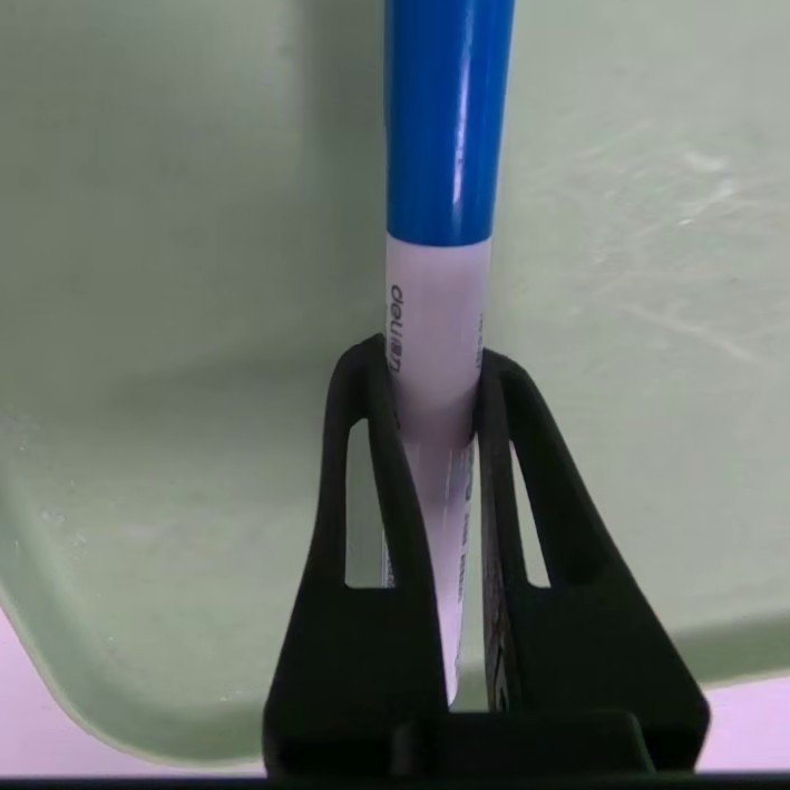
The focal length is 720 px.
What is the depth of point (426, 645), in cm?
8.9
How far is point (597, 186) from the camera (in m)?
0.127
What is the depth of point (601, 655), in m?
0.088
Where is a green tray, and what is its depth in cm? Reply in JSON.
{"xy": [66, 164], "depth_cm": 12.1}
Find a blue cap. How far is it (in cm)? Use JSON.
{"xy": [447, 22], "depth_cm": 10.3}
